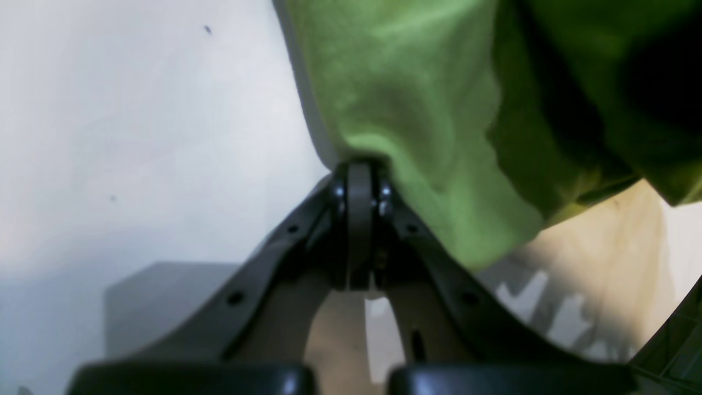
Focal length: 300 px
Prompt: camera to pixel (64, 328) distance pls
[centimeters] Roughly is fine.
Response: 10 centimeters

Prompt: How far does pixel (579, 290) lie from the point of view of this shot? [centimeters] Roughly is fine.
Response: 17 centimeters

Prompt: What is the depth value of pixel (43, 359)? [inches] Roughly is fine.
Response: 4 inches

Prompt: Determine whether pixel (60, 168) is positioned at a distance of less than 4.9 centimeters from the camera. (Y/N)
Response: N

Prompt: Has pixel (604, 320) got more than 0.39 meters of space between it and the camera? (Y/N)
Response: N

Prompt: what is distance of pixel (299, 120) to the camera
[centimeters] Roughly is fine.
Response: 12 centimeters

